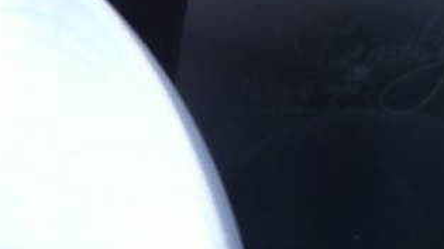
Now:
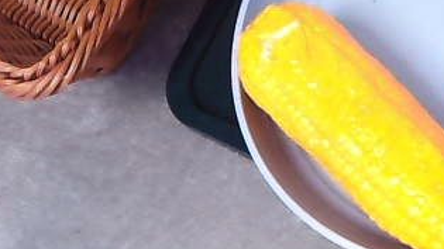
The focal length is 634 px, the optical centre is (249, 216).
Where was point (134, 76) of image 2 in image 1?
hidden
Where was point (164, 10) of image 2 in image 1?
hidden
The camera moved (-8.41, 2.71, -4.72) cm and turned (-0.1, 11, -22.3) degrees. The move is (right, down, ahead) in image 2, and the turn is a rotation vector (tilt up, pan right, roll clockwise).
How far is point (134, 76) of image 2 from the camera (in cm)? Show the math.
Same point in image 1: hidden, so can't triangulate
Estimated depth: about 33.2 cm
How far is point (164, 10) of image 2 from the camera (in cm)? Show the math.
Same point in image 1: hidden, so can't triangulate
Estimated depth: about 33.4 cm
